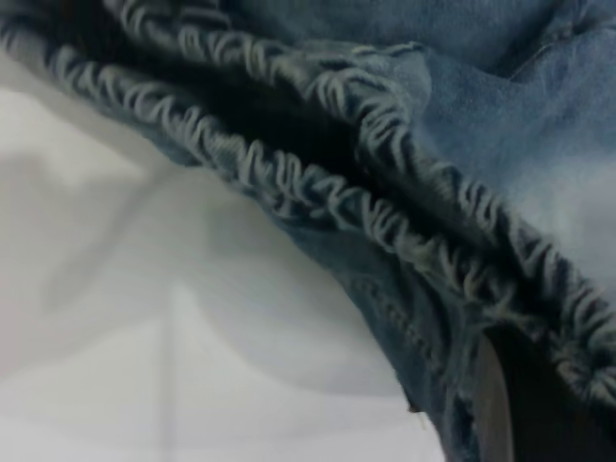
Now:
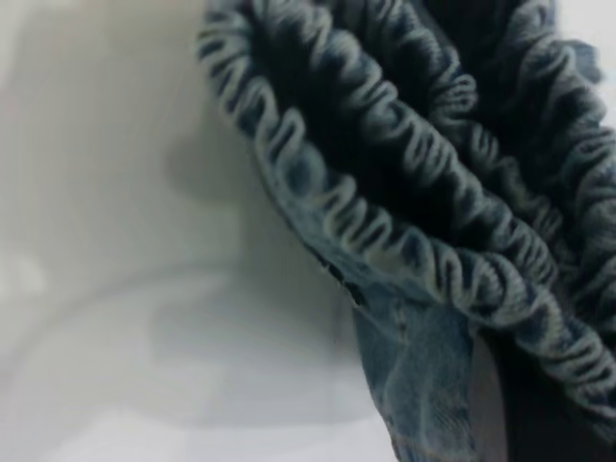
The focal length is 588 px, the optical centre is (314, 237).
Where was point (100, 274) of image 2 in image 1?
out of view
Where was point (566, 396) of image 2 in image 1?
on the gripper
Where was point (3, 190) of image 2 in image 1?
out of view
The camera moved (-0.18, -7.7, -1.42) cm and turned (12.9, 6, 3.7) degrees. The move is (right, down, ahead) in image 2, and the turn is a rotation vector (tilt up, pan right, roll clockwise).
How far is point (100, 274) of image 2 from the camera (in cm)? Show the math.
In image 1: out of view, so can't triangulate
Estimated depth ≈ 20.2 cm
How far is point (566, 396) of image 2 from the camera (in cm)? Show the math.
In image 1: it moves with the camera, so can't triangulate
Estimated depth ≈ 10.3 cm
